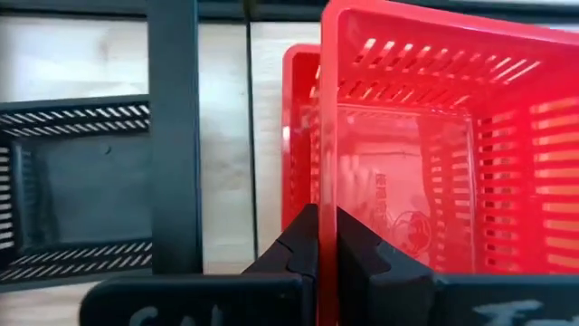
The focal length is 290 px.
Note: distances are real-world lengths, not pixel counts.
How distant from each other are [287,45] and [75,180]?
20.1cm

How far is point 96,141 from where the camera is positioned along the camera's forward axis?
232 mm

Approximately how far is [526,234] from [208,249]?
217 mm

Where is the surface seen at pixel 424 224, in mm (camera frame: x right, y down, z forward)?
(85, 37, 186)

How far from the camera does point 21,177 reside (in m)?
0.224

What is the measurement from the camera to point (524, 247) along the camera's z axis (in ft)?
0.558

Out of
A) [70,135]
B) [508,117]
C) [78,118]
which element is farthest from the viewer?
[70,135]

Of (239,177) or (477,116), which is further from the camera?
(239,177)

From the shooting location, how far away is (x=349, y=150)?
0.580 feet

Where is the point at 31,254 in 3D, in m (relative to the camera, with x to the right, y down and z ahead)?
(-0.198, 0.067, 0.220)

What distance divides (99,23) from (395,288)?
0.289 meters

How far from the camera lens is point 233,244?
23.8cm

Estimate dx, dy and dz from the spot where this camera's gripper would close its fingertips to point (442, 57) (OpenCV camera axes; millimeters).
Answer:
(58, -68, 22)

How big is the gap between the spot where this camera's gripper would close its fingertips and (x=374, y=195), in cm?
7.9

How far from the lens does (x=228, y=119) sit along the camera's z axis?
241 mm

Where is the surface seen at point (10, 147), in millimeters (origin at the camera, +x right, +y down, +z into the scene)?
(-215, -14, 221)

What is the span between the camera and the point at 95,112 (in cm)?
19.2

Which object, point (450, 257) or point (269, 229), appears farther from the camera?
point (269, 229)

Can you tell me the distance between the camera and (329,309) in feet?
0.262

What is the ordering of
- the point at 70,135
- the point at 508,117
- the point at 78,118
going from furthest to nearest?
1. the point at 70,135
2. the point at 78,118
3. the point at 508,117

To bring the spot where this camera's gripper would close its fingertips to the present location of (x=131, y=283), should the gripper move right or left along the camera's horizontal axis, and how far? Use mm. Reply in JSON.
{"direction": "left", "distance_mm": 30}

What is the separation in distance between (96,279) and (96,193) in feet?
0.243

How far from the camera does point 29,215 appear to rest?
22.4 cm

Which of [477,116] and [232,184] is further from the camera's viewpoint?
[232,184]

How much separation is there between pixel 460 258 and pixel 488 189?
0.160 ft

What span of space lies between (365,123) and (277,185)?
9.2cm

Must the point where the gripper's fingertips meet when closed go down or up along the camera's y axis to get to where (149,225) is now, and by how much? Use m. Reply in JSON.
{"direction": "down", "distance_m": 0.028}
